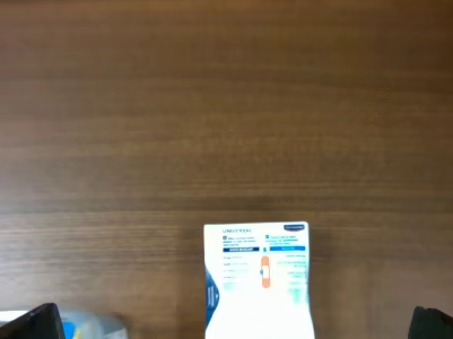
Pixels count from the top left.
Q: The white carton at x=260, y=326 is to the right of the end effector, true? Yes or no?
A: yes
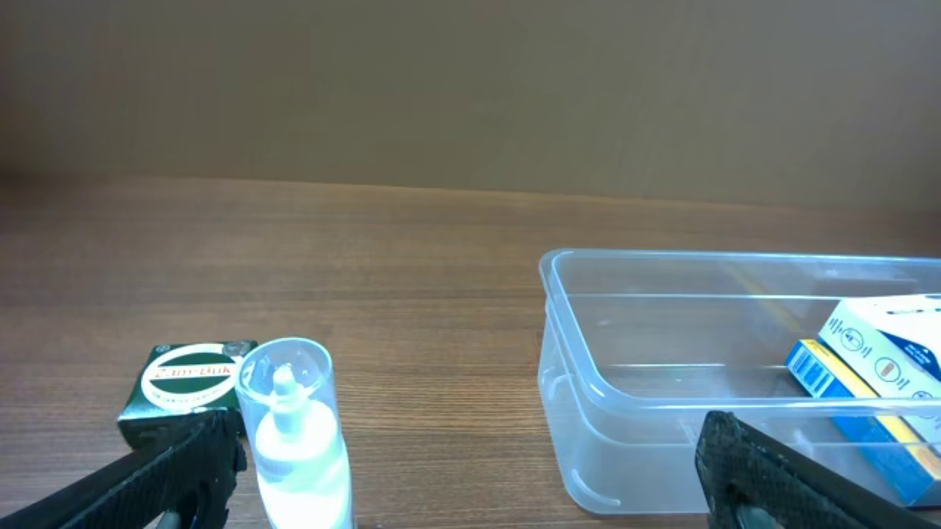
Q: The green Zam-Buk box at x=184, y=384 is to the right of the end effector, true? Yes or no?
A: no
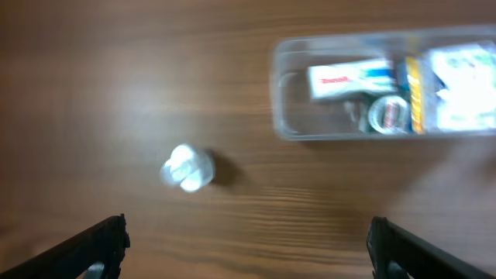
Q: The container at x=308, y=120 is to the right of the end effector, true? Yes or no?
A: yes
